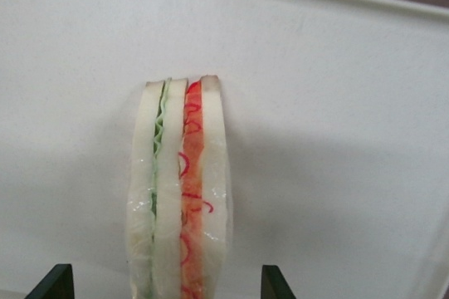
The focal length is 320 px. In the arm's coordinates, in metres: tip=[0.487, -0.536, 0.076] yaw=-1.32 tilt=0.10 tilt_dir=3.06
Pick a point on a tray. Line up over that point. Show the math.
Tray: pixel (341, 129)
Spot straight below the gripper: (170, 269)
Error right in the image ≈ 0.108 m
Error up in the image ≈ 0.060 m
Image right, in the arm's axes = (cos(yaw), sin(yaw)) = (cos(-1.32), sin(-1.32)) = (0.248, -0.969)
Image up, in the arm's axes = (-sin(yaw), cos(yaw)) = (0.969, 0.248)
Move = error right * image right + error up * image up = 0.108 * (0.248, -0.969) + 0.060 * (0.969, 0.248) = (0.085, -0.090) m
Target = tip + move = (0.487, -0.536) + (0.085, -0.090) = (0.572, -0.626) m
Distance to move = sqrt(0.085^2 + (-0.090)^2) = 0.124 m
Lined up already (within 0.02 m)? 0.124 >= 0.02, so no
